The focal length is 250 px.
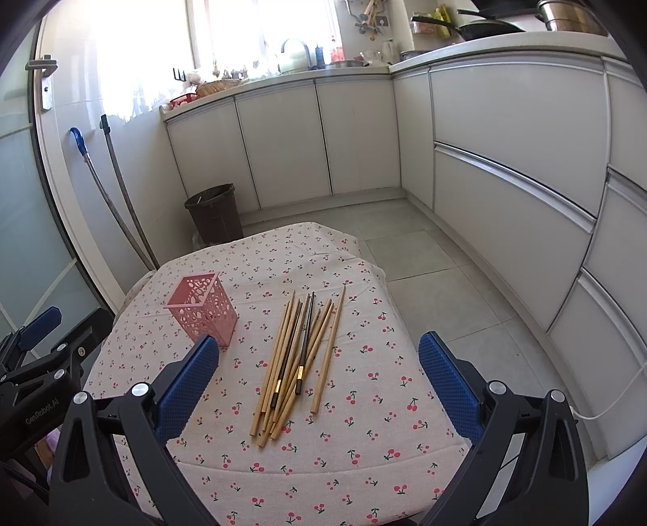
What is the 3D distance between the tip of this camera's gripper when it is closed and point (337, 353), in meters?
0.225

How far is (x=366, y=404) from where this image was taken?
263 millimetres

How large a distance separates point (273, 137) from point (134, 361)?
3.732ft

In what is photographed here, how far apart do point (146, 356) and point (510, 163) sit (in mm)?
941

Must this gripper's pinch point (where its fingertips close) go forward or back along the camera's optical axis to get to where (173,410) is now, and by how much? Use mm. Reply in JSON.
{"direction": "back", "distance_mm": 65}

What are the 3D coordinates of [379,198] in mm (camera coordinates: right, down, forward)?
(348, -398, 1377)

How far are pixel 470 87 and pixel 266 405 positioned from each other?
90.6cm

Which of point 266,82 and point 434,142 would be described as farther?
point 266,82

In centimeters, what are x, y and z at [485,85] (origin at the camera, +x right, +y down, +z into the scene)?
(45.8, -50.0, 43.1)

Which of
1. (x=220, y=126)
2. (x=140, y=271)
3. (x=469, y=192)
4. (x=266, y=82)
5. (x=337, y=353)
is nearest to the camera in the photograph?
(x=337, y=353)

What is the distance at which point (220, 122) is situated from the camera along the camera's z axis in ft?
3.391

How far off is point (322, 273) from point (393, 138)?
1048 mm

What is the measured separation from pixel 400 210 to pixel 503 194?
0.756 meters

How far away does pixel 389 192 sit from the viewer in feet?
4.449

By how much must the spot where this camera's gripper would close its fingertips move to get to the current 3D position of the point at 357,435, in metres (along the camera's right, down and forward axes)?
(0.042, 0.154, 0.103)

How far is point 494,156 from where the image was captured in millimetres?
523

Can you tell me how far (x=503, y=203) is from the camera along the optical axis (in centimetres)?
54.7

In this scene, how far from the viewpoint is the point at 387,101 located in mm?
1044

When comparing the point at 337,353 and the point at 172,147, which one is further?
the point at 172,147

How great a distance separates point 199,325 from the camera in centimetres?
34.0

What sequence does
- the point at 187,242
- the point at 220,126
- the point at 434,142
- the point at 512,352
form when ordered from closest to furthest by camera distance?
the point at 512,352, the point at 434,142, the point at 220,126, the point at 187,242

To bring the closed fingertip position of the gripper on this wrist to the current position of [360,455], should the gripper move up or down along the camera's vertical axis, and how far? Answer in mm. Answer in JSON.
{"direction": "down", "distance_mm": 169}

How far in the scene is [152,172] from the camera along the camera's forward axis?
89.6 cm

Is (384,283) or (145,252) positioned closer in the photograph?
(384,283)

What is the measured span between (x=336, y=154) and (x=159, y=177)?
0.904 metres

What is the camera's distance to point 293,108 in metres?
1.042

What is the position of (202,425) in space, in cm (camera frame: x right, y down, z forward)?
(-15.6, 21.2, 25.7)
